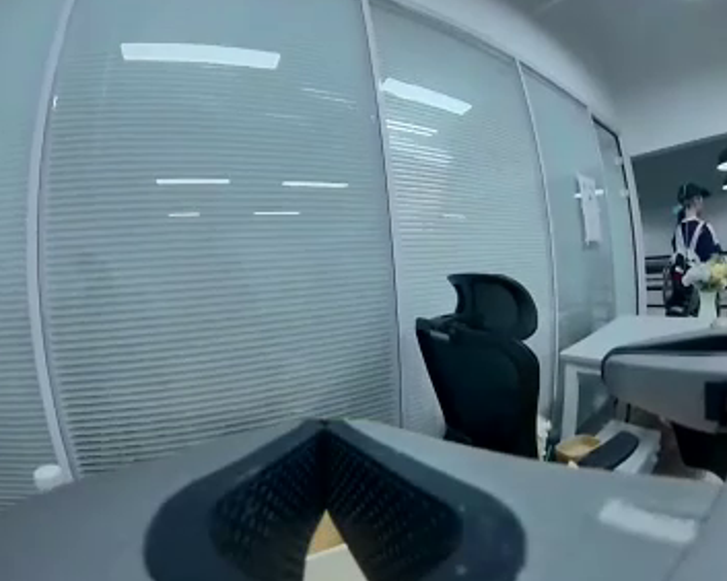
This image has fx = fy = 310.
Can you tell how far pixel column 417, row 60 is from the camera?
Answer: 44 inches
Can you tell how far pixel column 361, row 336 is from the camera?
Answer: 39 inches
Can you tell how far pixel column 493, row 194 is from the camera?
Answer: 52 inches
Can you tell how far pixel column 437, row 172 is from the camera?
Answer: 45 inches
